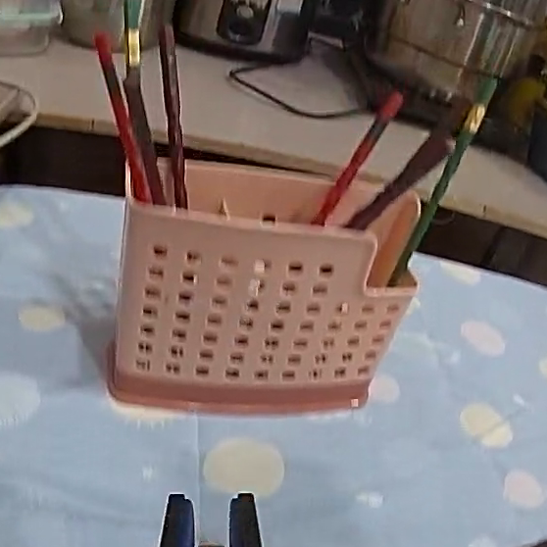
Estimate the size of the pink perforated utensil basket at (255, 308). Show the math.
Real span ≈ 15.8 cm
Edge pixels: (254, 413), (278, 172)
Span in the image = √((278 - 254)² + (413 - 172)²) = 242 px
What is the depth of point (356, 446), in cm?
39.8
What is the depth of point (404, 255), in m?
0.38
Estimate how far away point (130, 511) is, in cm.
33.5
